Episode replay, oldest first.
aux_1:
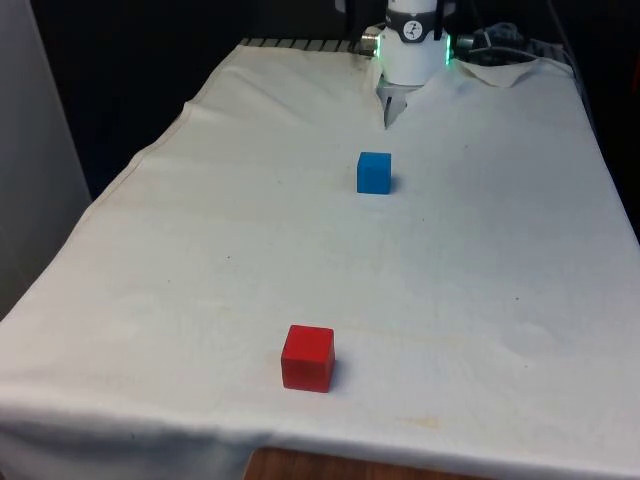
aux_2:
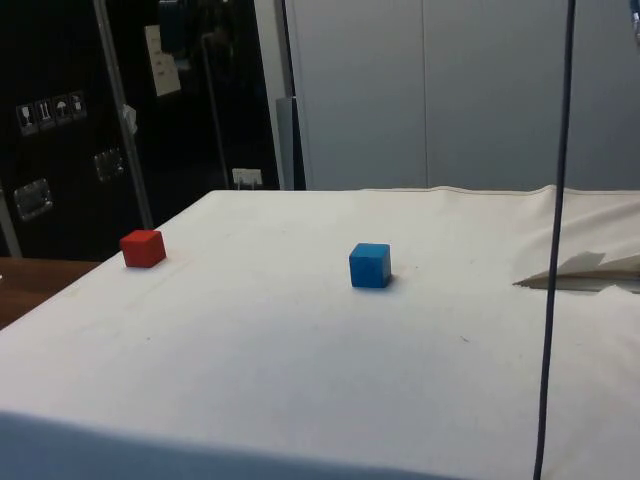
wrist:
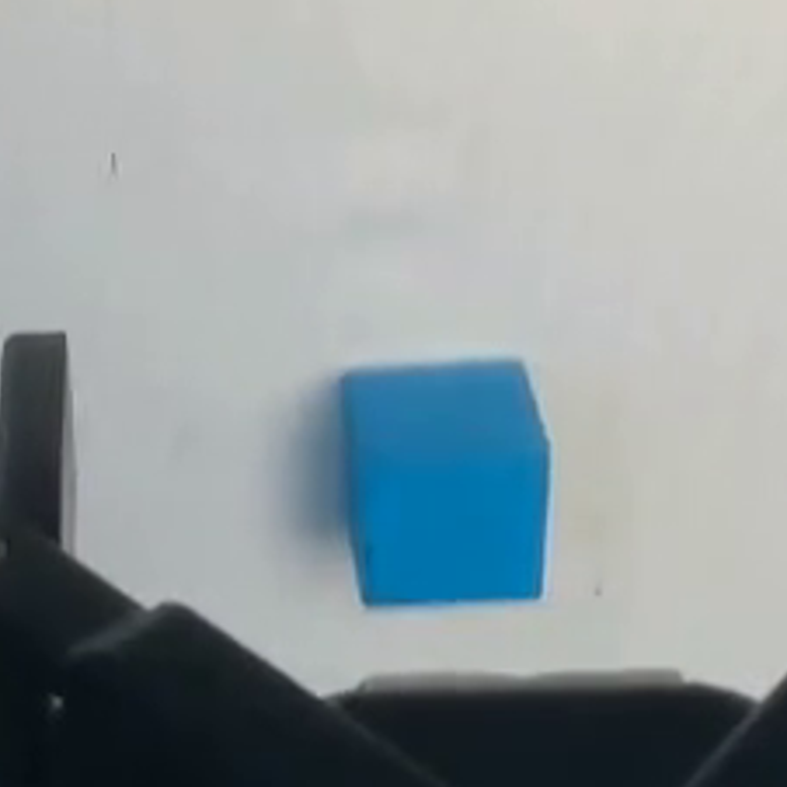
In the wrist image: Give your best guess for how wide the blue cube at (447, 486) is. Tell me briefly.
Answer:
The real width of the blue cube at (447, 486) is roughly 2.1 in.
